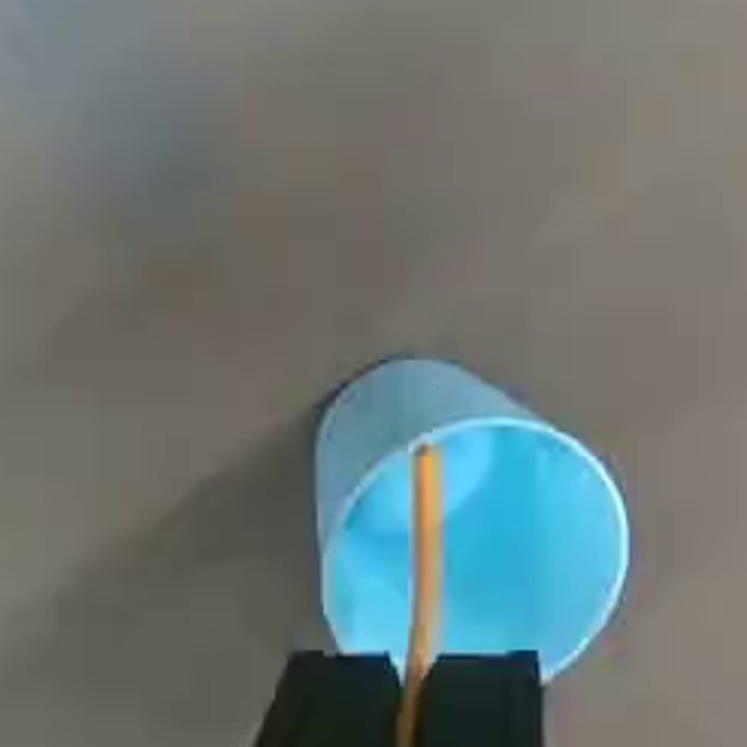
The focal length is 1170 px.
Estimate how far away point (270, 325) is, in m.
0.331
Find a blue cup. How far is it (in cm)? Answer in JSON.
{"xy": [530, 503], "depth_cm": 33.4}
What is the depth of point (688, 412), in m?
0.381
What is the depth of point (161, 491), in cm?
33.8
